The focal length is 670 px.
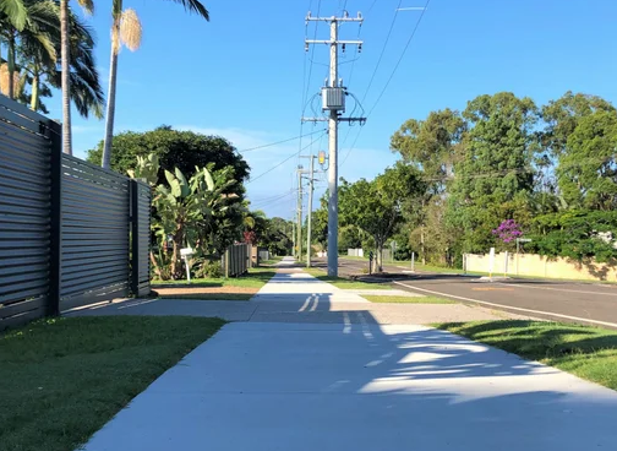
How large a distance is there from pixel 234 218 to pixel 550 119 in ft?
144

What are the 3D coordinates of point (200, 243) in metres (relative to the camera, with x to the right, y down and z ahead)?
(-4.53, 0.76, 28.08)

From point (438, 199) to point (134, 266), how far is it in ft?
168

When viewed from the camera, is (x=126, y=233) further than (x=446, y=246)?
No

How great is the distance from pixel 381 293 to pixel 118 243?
8.40m

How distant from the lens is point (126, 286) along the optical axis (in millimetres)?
18160

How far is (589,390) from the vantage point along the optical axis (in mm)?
6766

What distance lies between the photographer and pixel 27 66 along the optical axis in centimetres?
2858

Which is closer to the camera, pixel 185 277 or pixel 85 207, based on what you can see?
pixel 85 207

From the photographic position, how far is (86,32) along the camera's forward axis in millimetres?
24282

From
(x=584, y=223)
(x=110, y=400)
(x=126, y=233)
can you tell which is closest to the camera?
(x=110, y=400)

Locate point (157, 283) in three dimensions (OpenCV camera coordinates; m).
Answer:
(-5.64, 2.18, 25.02)

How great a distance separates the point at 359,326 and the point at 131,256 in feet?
28.4

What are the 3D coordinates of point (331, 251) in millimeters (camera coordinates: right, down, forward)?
(1131, 1308, 32775)

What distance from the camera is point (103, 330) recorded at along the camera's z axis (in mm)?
10322

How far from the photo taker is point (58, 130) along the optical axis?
488 inches

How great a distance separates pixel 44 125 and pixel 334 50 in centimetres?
2315

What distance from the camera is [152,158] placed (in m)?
24.8

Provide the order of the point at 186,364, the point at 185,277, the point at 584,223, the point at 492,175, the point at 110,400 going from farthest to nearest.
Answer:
the point at 492,175, the point at 584,223, the point at 185,277, the point at 186,364, the point at 110,400

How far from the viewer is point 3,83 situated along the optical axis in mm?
24927

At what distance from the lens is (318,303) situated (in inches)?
666

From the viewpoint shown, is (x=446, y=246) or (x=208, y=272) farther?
(x=446, y=246)

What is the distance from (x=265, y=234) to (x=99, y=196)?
45.2 m
